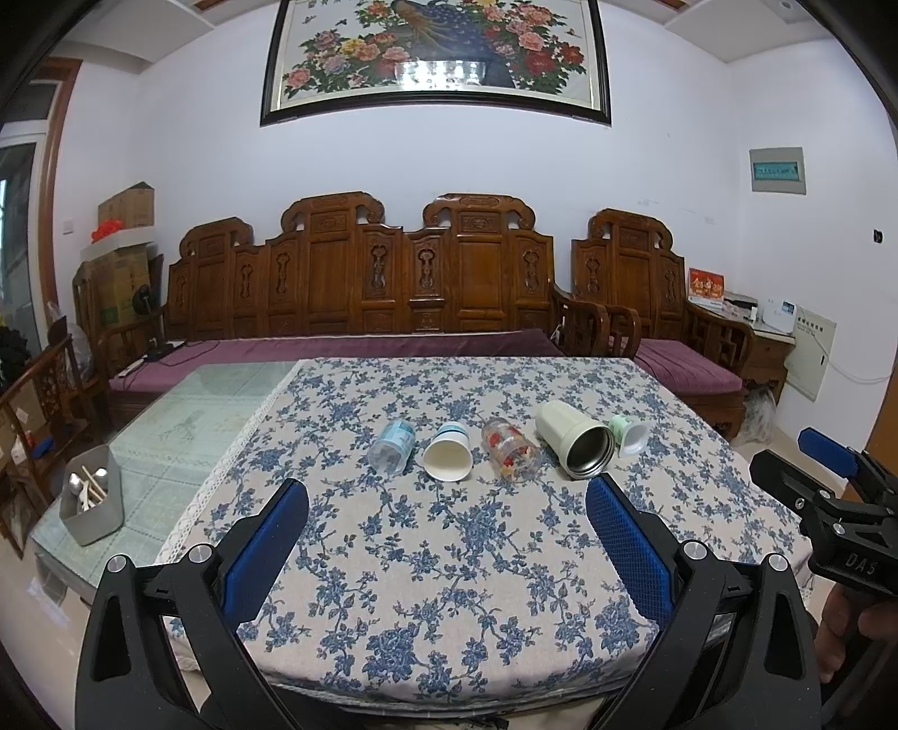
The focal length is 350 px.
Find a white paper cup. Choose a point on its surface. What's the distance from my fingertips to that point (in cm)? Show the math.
Where the fingertips would meet: pixel (447, 471), depth ≈ 13.1 cm
White paper cup: pixel (447, 460), depth ≈ 48.8 cm
Forward = object depth − fingertip depth = 48.8 − 13.1 = 35.7 cm
Right of the fingertips ≈ -0.1 cm
Down from the fingertips ≈ 7.8 cm
Straight-line distance = √(forward² + right² + down²) = √(35.7² + (-0.1)² + 7.8²) = 36.5 cm
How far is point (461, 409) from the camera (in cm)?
69.3
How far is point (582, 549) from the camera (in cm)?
36.6
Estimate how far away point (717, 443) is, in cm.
54.8
